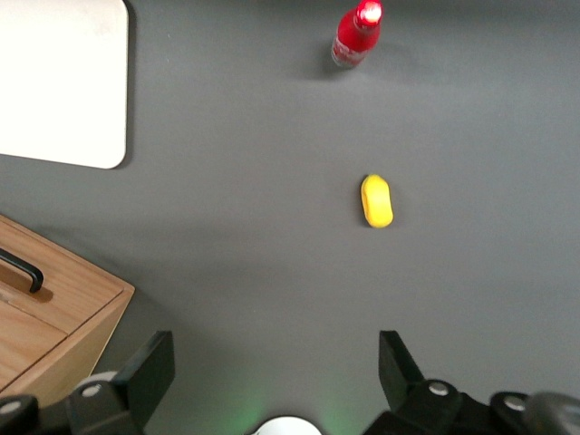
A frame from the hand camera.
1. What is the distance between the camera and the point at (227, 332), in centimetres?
64.3 cm.
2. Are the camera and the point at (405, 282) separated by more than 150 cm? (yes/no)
No.
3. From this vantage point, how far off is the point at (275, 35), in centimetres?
52.1 cm.
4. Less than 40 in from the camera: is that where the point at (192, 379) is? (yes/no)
Yes.
